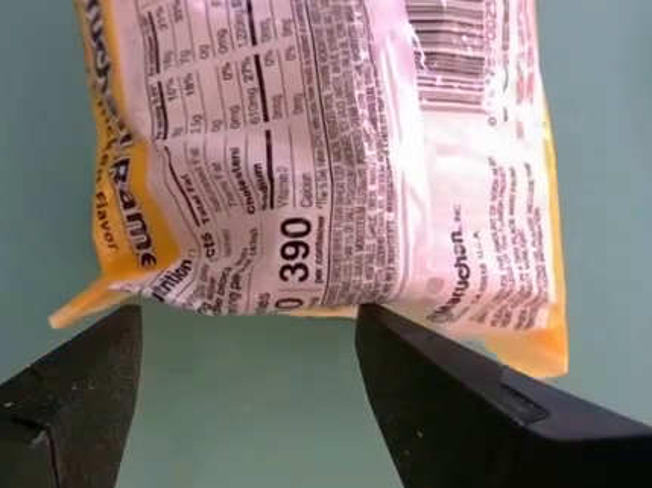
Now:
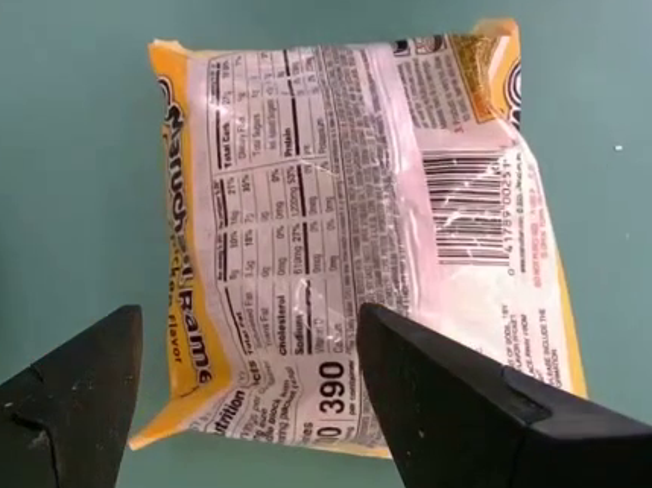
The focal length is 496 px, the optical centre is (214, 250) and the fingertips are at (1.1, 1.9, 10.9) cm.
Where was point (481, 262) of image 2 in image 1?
[460, 108]
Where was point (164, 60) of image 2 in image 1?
out of view
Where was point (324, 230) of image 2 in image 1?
[282, 61]
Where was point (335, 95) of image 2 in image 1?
out of view
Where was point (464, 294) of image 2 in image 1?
[446, 143]
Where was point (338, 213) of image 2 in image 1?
[298, 38]
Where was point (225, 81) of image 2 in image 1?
out of view
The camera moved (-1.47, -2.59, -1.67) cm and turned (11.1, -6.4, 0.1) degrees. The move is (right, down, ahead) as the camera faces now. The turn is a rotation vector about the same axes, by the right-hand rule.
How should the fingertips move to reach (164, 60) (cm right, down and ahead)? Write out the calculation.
In image 1: out of view, so can't triangulate
Estimated depth: about 16.1 cm
Right of the camera = (x - centre x) * depth / focal length = (164 - 214) * 16.1 / 496 = -1.6 cm
Down from the camera = (y - centre y) * depth / focal length = (60 - 250) * 16.1 / 496 = -6.2 cm
Offset = (right, down, depth) - fingertips = (-1.6, -6.2, 16.1) - (1.1, 1.9, 10.9) = (-2.7, -8.1, 5.2) cm
If I closed now, would that point be between the fingertips? no
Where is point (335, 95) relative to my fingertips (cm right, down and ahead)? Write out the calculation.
In image 1: out of view, so can't triangulate
Estimated depth: about 13.9 cm
Right of the camera = (x - centre x) * depth / focal length = (335 - 214) * 13.9 / 496 = 3.4 cm
Down from the camera = (y - centre y) * depth / focal length = (95 - 250) * 13.9 / 496 = -4.3 cm
Offset = (right, down, depth) - fingertips = (3.4, -4.3, 13.9) - (1.1, 1.9, 10.9) = (2.3, -6.2, 3.0) cm
If I closed now, would that point be between the fingertips? no
